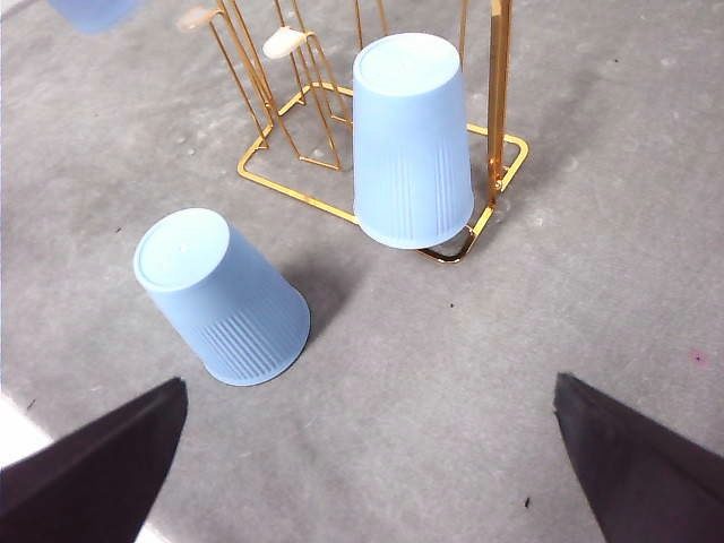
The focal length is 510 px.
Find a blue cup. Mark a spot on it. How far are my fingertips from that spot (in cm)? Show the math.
Where the fingertips would meet: pixel (375, 392), depth ≈ 12.3 cm
Blue cup: pixel (224, 299), depth ≈ 28.0 cm
Ahead = object depth − fingertip depth = 28.0 − 12.3 = 15.7 cm
Right of the fingertips ≈ -8.1 cm
Down from the fingertips ≈ -1.4 cm
Total distance = √(ahead² + right² + down²) = √(15.7² + (-8.1)² + (-1.4)²) = 17.7 cm
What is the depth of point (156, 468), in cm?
10.8
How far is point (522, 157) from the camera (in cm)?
40.3
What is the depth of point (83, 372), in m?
0.379
